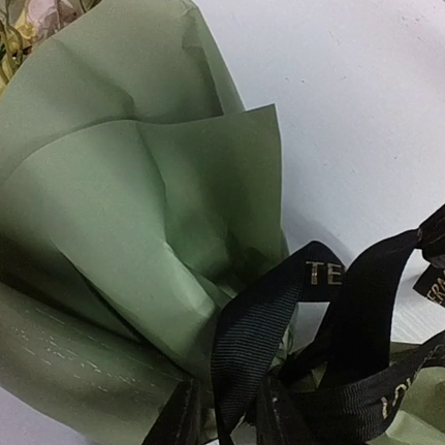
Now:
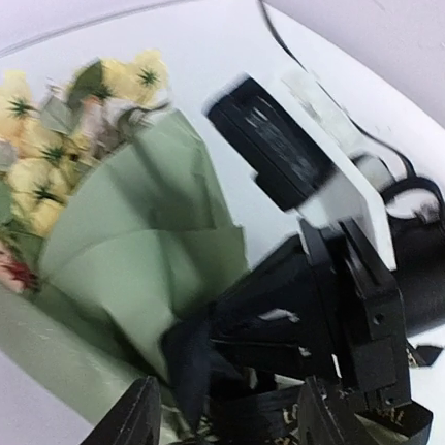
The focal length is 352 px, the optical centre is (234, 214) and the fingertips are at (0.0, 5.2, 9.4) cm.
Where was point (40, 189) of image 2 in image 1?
out of view
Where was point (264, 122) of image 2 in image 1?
out of view
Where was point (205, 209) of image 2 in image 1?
[206, 91]
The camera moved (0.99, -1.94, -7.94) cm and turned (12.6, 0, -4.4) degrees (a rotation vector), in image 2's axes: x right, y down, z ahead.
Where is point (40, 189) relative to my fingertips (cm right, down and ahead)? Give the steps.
In image 1: out of view, so can't triangulate
Depth by eye ≈ 24.5 cm
Right of the camera ≈ -15.0 cm
Down from the camera ≈ -2.0 cm
Offset = (right, down, depth) − fingertips = (-15.0, -2.0, 24.5) − (0.0, 5.2, 9.4) = (-15.0, -7.2, 15.1) cm
Between the fingers? no
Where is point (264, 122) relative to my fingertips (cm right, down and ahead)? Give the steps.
In image 1: out of view, so can't triangulate
Depth by eye ≈ 12.2 cm
Right of the camera = (x − centre x) × depth / focal length = (264 − 234) × 12.2 / 352 = 1.0 cm
Down from the camera = (y − centre y) × depth / focal length = (122 − 214) × 12.2 / 352 = -3.2 cm
Offset = (right, down, depth) − fingertips = (1.0, -3.2, 12.2) − (0.0, 5.2, 9.4) = (1.0, -8.4, 2.8) cm
Between the fingers? no
